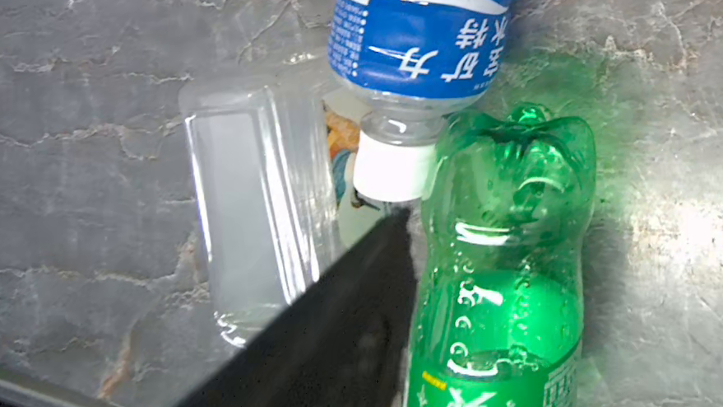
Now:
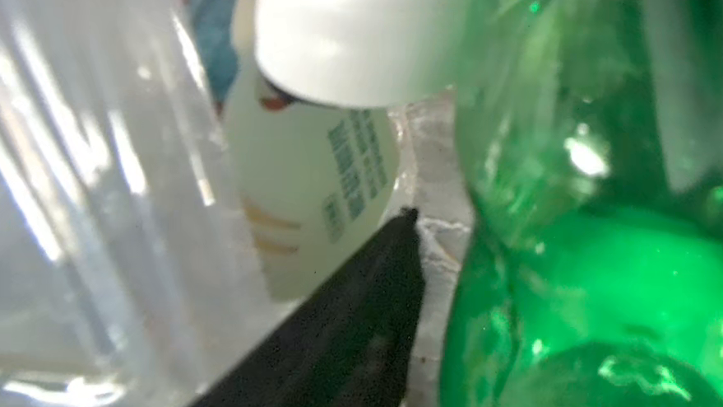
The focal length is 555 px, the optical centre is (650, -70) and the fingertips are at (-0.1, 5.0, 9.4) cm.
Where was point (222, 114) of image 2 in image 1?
[338, 206]
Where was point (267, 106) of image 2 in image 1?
[354, 206]
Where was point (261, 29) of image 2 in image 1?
[355, 172]
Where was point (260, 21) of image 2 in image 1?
[355, 169]
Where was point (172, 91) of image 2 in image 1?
[322, 198]
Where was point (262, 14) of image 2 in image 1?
[356, 166]
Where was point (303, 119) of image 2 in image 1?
[365, 213]
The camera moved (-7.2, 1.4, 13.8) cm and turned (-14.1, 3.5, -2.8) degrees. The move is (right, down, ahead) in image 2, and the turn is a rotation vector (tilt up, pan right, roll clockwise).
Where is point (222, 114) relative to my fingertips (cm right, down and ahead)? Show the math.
Same point in image 1: (338, 206)
Lens distortion: small
With the camera's turn undone = (338, 206) rotated by (14.1, -3.5, 2.8) degrees = (311, 43)
Shift in x = 311 - 222 = 89 px
Pixels from centre = 311 - 650 = -339 px
Depth = (focal length * move right - pixels from centre * move ahead) / shift = (555 * (-7.2) - (-339) * 13.8) / 89 = (-3996 - (-4678.2)) / 89 = 682.2 / 89 = 7.7 cm
Right of the camera = (x - centre x) * depth / focal length = (222 - 650) * 7.7 / 555 = -5.9 cm
Down from the camera = (y - centre y) * depth / focal length = (114 - (-70)) * 7.7 / 555 = 2.6 cm
From the fingertips = (right, down, depth) - fingertips = (-5.9, 2.6, 7.7) - (-0.1, 5.0, 9.4) = (-5.8, -2.4, -1.7) cm
Would the fingertips close on that exact spot? no
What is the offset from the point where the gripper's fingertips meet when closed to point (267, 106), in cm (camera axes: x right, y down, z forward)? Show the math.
Same point in image 1: (354, 206)
Lens distortion: small, but non-square pixels can throw off triangulation
Depth by eye: about 8.6 cm
Right of the camera = (x - centre x) * depth / focal length = (267 - 650) * 8.6 / 555 = -5.9 cm
Down from the camera = (y - centre y) * depth / focal length = (106 - (-70)) * 8.6 / 555 = 2.7 cm
From the fingertips = (right, down, depth) - fingertips = (-5.9, 2.7, 8.6) - (-0.1, 5.0, 9.4) = (-5.8, -2.3, -0.8) cm
Would the fingertips close on that exact spot? no
